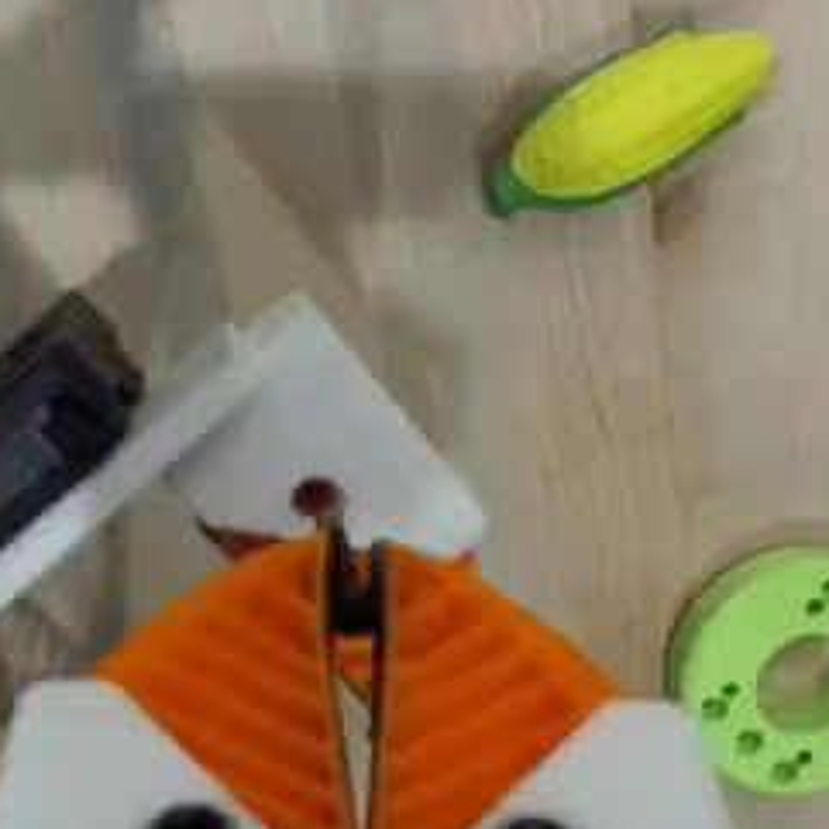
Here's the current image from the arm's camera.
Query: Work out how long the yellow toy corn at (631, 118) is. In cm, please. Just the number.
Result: 9.0
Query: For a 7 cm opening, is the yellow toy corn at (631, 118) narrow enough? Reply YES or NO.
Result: YES
